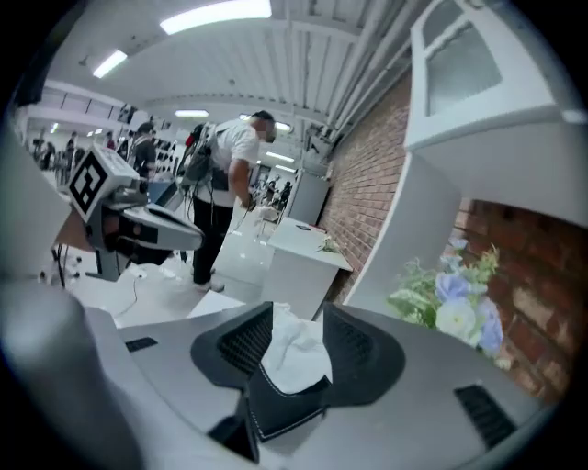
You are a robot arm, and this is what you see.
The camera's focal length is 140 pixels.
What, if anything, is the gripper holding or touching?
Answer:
The gripper has a crumpled white tissue or cloth between its black fingers.
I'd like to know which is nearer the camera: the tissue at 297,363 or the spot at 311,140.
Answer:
the tissue at 297,363
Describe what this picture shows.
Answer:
A wide-angle view from a gripper shows a bright indoor workspace with a brick wall, white furniture, flowers, and a person wearing a backpack standing near a white counter.
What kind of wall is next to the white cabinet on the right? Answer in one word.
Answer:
Brick
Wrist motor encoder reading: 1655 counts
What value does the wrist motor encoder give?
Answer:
The wrist motor encoder reads 1655 counts.
